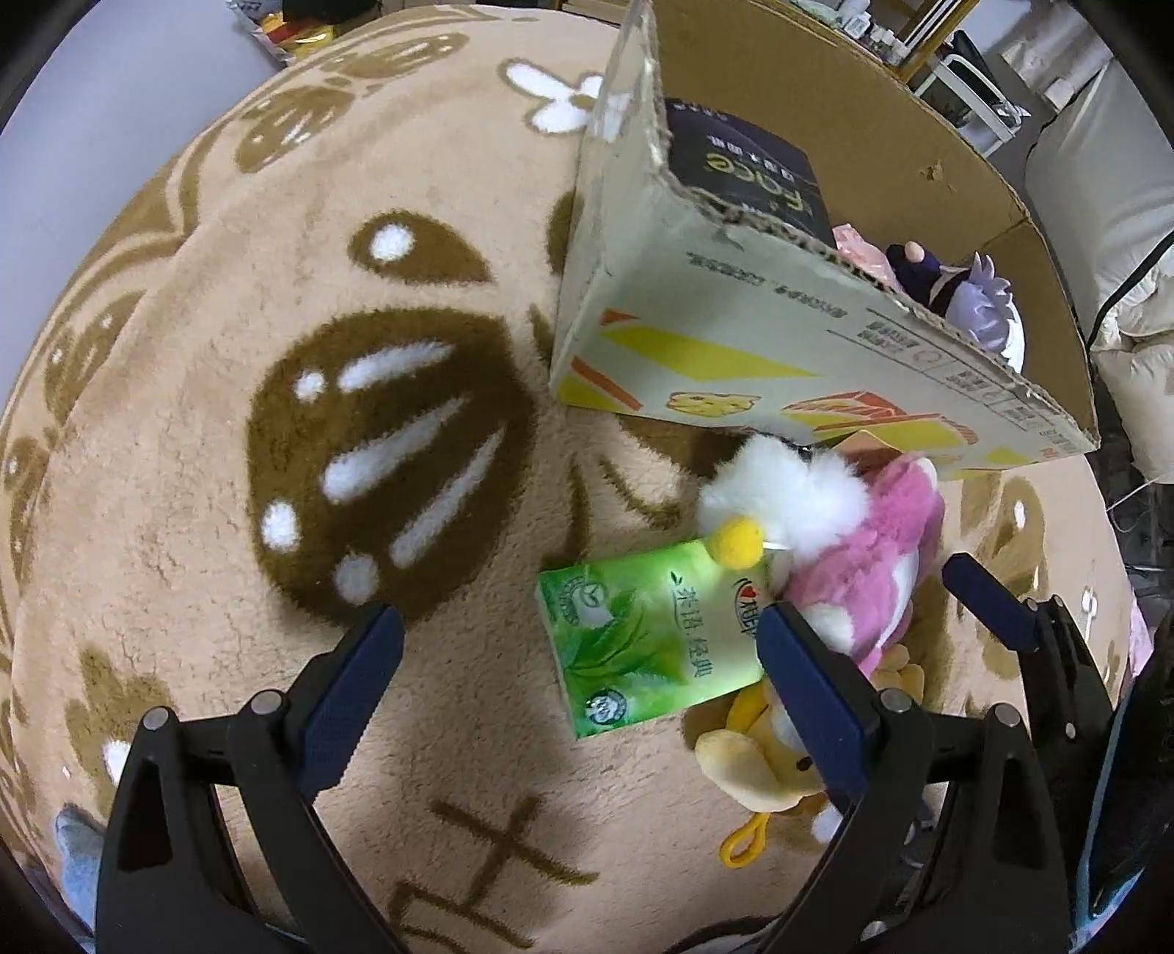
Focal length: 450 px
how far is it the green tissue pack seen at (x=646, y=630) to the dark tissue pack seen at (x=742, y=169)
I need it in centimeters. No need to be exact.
around 13 centimeters
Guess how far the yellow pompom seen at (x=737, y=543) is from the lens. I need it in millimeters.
around 125 millimeters
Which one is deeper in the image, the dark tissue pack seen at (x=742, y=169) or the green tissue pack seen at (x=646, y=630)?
the green tissue pack
